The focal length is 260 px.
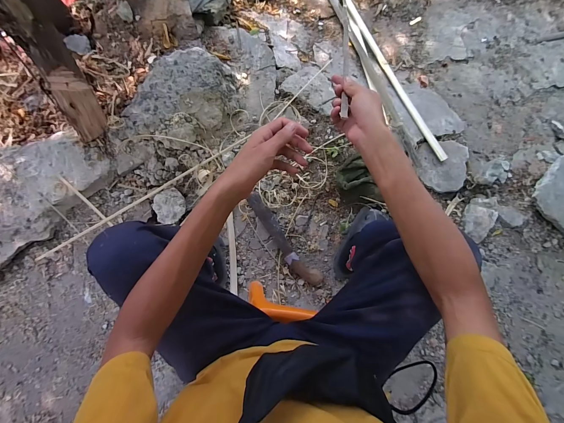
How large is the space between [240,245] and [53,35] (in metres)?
0.73

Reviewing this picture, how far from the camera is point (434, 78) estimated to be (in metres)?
1.11

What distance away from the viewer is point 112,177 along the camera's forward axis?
89.8 cm

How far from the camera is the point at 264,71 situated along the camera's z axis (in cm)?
92.2

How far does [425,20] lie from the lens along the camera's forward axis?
1158mm

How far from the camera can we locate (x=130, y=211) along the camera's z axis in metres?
0.94

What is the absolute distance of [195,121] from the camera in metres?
0.86

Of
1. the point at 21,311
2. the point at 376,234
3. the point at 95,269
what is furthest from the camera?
the point at 21,311

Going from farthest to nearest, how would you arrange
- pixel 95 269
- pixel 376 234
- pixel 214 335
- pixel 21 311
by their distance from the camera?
pixel 21 311 → pixel 376 234 → pixel 214 335 → pixel 95 269

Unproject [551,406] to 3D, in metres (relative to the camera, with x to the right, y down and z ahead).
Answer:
(1.011, 0.731, 0.981)

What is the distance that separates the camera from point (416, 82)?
1088 mm

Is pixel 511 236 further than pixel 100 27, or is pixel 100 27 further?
pixel 511 236

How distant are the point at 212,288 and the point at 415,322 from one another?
39.7cm

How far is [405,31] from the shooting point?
3.725ft

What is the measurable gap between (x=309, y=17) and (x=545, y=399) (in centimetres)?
175.8

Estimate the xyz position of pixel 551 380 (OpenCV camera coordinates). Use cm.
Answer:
(101.9, 63.8, 99.0)

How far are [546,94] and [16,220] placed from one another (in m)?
2.14

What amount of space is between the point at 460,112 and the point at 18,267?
180.3 cm

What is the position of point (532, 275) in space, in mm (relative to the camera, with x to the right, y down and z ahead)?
(961, 244, 1004)

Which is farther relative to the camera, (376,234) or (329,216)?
(329,216)

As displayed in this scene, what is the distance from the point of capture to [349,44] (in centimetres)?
105.5

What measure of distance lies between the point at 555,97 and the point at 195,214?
63.97 inches
